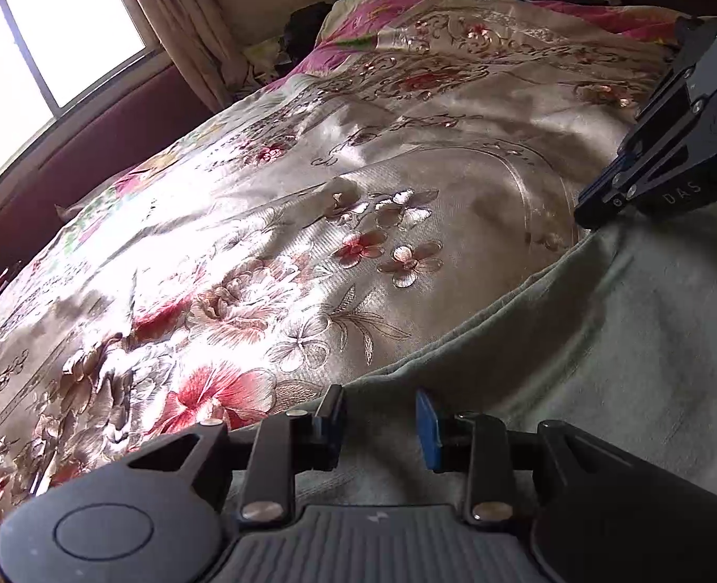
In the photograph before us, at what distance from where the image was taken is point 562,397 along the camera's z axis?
5.66 inches

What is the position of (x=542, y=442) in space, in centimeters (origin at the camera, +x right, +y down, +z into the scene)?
(4.5, 3.7, 8.4)

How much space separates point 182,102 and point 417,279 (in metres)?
2.044

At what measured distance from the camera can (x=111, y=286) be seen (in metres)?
0.411

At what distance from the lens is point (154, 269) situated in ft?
1.272

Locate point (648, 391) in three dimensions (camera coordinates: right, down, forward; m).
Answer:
(0.119, 0.040, 0.125)

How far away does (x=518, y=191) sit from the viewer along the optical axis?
9.69 inches

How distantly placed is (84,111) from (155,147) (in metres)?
0.514

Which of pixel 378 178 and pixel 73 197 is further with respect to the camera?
pixel 73 197

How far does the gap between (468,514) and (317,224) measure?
11.37 inches

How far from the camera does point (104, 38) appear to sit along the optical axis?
1.565 metres

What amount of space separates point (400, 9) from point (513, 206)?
0.724 metres

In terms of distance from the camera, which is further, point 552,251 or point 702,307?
point 552,251

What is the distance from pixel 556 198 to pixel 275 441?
22.5 cm

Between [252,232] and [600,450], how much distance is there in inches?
13.30

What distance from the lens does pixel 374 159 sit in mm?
391

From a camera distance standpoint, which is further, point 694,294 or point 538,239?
point 538,239

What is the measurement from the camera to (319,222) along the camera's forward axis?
32.8cm

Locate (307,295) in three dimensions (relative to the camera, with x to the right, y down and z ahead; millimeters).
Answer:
(-34, 3, 258)

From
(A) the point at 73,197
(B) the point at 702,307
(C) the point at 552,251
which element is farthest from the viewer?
(A) the point at 73,197

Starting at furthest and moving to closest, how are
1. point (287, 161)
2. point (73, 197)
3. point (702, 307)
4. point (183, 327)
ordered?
point (73, 197), point (287, 161), point (183, 327), point (702, 307)

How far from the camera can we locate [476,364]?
164 mm

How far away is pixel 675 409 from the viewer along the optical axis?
0.112 m
